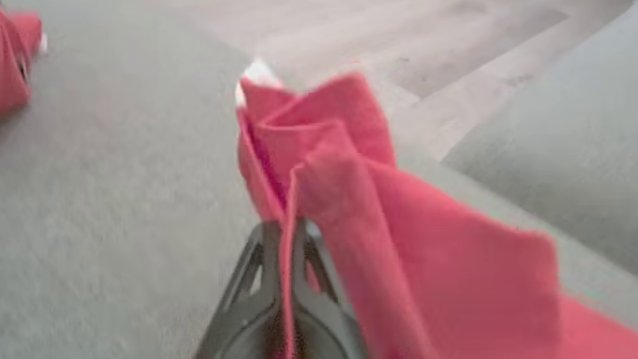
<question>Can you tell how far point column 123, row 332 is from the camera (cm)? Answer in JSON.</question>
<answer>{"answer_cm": 15.7}</answer>
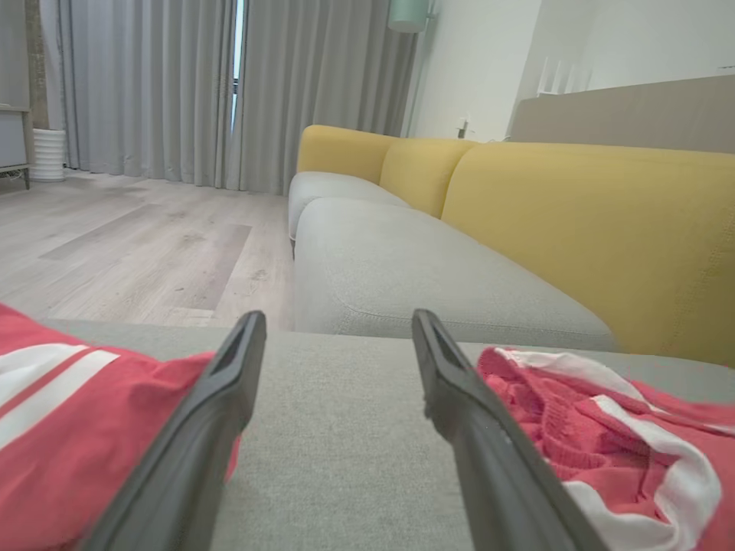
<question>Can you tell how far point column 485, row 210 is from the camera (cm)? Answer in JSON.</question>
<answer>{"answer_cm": 133.3}</answer>
